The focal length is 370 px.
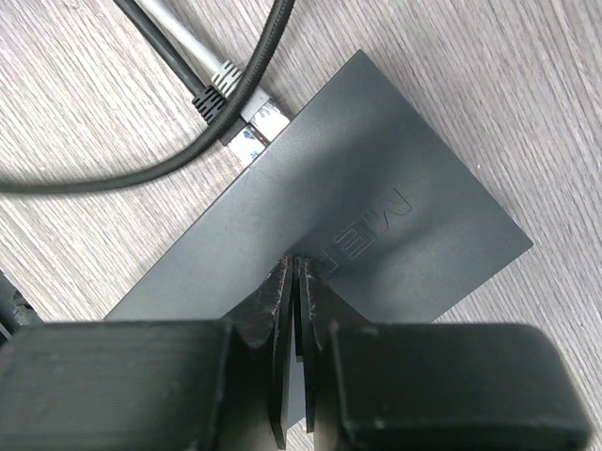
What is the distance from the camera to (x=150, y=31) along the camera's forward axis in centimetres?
15.0

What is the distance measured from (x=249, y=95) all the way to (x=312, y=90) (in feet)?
0.09

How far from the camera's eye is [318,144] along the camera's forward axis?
13.4 centimetres

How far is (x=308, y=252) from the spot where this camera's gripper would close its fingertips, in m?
0.009

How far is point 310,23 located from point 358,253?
0.310 feet

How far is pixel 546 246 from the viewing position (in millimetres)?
165

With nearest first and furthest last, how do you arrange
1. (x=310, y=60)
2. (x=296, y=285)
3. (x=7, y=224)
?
(x=296, y=285)
(x=310, y=60)
(x=7, y=224)

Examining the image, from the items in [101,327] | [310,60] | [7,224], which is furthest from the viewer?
[7,224]

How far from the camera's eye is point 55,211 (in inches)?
7.11

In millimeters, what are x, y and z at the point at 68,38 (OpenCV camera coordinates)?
(-101, -81, 157)

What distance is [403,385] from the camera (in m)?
0.03

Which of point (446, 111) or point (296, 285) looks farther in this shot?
point (446, 111)

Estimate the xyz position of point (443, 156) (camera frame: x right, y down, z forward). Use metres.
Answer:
(0.051, -0.025, 0.133)

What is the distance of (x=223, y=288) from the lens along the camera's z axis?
15.8 cm

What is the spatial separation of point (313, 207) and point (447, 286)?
0.06 metres

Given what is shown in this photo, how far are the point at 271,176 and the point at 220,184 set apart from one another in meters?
0.04

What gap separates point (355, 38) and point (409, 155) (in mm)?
55

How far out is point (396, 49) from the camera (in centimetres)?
14.8

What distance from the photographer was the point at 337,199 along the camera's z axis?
5.50 inches

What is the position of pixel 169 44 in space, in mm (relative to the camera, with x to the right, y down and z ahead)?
(-55, -75, 152)

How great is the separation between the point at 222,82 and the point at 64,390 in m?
0.14

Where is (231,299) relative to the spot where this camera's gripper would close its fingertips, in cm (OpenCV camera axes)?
(-2.8, 1.4, 1.0)

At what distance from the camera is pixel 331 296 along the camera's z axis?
0.335 ft

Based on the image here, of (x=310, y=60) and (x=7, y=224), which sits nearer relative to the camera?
(x=310, y=60)

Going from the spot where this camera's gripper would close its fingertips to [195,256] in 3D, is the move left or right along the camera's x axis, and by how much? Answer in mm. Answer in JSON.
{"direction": "left", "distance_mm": 42}

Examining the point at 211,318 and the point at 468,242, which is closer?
the point at 468,242

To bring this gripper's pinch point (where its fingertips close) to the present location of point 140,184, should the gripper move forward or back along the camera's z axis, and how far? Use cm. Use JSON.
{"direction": "forward", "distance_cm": 2.2}
